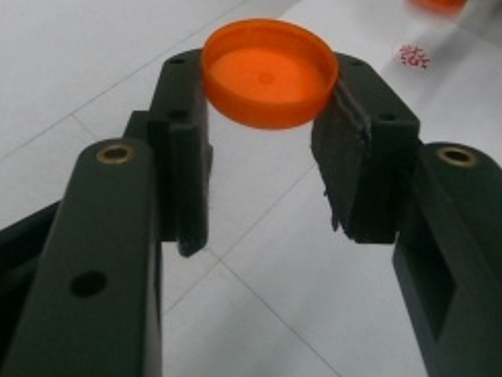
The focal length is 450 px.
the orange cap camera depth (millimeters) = 109
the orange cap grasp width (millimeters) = 31
